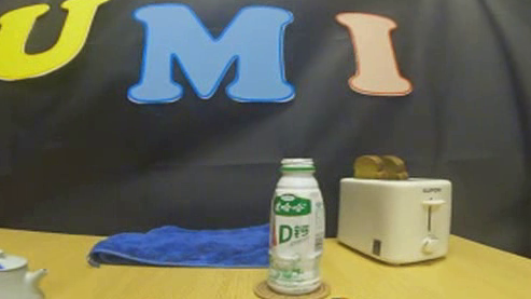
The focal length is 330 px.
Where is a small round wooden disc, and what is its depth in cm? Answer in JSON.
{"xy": [264, 290], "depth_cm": 38.0}
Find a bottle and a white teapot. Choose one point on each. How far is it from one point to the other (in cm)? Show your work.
Bottle: at (297, 202), depth ≈ 36.0 cm
White teapot: at (15, 290), depth ≈ 27.0 cm
Difference in the image plane ≈ 31.5 cm
Depth difference = 36.0 - 27.0 = 9.0 cm
Total distance = √(difference in the image plane² + depth difference²) = √(31.5² + 9.0²) = 32.8 cm
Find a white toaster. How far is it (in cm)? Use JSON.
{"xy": [393, 209], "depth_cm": 45.5}
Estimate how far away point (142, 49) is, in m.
0.595
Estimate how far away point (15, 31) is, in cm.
56.7
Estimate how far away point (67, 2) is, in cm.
56.0
